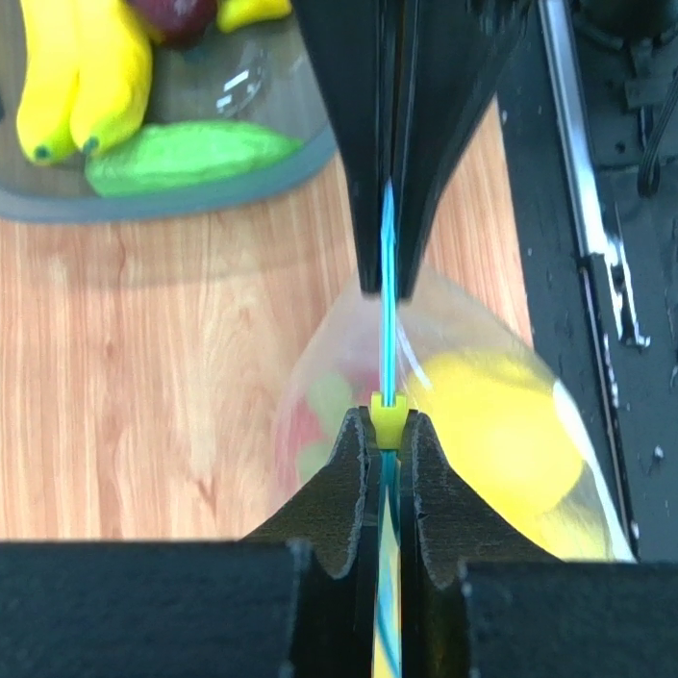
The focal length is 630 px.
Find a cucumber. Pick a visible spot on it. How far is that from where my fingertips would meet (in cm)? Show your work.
Where the fingertips would meet: pixel (393, 432), depth: about 14.9 cm
Cucumber: pixel (192, 152), depth: about 35.2 cm
Ahead = object depth - fingertip depth = 35.2 - 14.9 = 20.3 cm
Right of the fingertips: about -11.4 cm
Down from the fingertips: about -13.2 cm
Distance = sqrt(ahead^2 + right^2 + down^2) = sqrt(20.3^2 + (-11.4)^2 + (-13.2)^2) = 26.8 cm
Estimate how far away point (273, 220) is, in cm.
39.2
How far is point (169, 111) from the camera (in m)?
0.407
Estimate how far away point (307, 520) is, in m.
0.085
